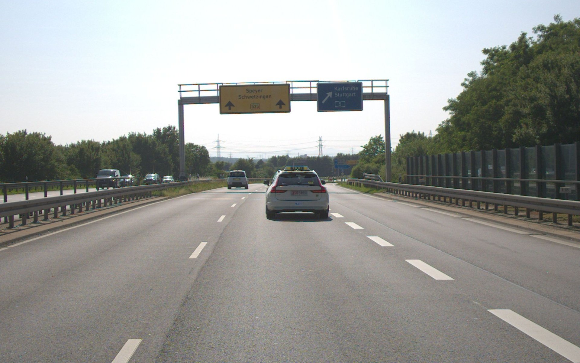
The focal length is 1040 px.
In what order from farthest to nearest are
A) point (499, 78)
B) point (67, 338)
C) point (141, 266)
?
point (499, 78) → point (141, 266) → point (67, 338)

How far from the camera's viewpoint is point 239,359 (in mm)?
8481

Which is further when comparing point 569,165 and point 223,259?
point 569,165

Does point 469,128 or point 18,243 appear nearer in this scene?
point 18,243

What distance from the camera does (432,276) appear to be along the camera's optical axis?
14.7 m

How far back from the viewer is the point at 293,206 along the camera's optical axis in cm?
2929

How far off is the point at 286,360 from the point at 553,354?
218 centimetres

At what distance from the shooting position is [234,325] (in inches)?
399

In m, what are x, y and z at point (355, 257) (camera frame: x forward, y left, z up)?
(17.80, -1.16, -1.37)

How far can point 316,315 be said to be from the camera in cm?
1076

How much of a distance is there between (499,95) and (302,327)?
2748 inches

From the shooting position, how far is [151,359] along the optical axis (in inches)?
331

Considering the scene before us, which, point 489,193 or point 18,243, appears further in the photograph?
point 489,193

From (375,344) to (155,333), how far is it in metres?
2.09

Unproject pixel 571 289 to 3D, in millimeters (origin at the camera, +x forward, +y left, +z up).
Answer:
(13189, -3609, -1413)

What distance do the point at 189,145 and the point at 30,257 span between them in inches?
2337

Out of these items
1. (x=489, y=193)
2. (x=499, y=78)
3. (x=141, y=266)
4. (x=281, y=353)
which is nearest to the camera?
(x=281, y=353)

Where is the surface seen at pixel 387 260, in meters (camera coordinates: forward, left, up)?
(17.35, -1.67, -1.38)

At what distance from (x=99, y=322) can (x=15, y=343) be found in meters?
1.28

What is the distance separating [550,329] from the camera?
982 cm

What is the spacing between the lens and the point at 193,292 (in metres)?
12.8

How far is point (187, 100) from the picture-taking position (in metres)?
76.6

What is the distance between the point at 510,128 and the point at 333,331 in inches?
2317
